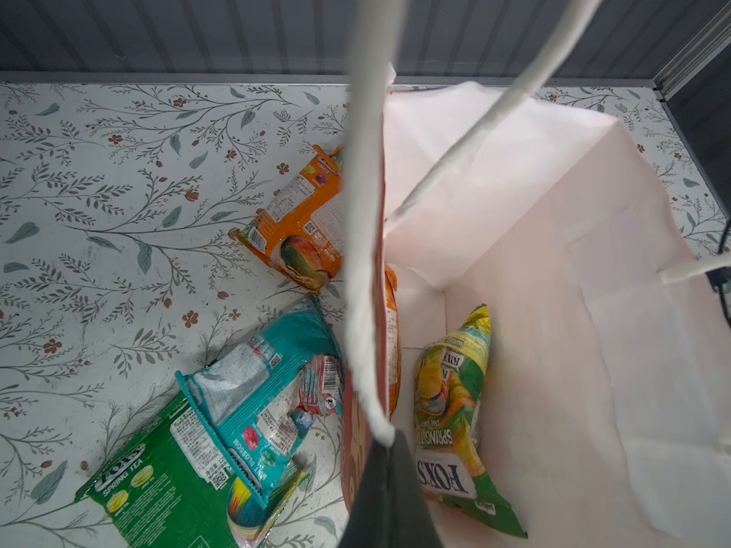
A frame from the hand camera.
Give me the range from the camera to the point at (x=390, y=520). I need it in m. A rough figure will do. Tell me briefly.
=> The point at (x=390, y=520) sits about 0.06 metres away.
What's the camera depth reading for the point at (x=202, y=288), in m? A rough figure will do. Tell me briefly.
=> 0.37 metres, roughly.
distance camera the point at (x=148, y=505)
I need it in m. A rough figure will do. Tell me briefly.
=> It's roughly 0.27 metres from the lens.
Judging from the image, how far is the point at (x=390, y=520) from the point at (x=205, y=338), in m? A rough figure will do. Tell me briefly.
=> Straight line: 0.34 metres.
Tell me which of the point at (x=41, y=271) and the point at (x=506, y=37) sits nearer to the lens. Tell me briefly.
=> It looks like the point at (x=41, y=271) is nearer.
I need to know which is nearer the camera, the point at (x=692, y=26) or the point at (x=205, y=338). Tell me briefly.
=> Looks like the point at (x=205, y=338).
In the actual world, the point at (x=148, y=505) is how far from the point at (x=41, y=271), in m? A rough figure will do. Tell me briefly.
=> The distance is about 0.27 metres.
